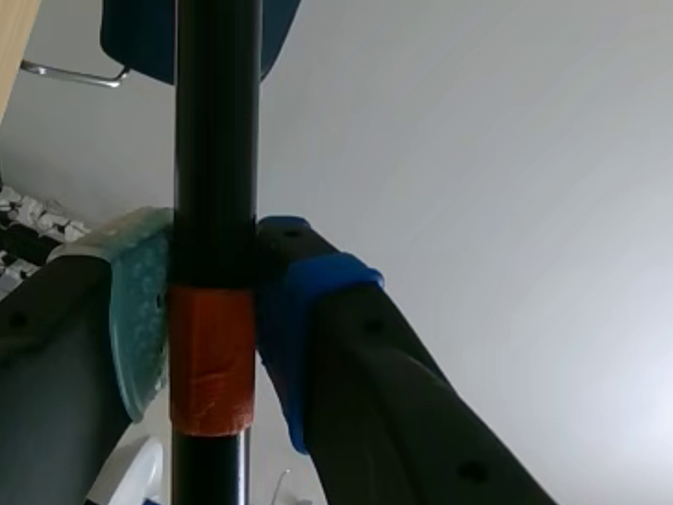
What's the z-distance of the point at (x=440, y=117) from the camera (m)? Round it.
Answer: 1.32 metres
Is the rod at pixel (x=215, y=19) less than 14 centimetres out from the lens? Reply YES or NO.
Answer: YES
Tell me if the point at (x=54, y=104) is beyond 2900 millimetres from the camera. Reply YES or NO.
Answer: NO
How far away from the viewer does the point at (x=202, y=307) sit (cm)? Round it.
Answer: 11 centimetres
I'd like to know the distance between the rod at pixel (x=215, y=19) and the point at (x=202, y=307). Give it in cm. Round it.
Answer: 4 centimetres
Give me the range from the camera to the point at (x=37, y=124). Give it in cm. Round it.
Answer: 158 centimetres
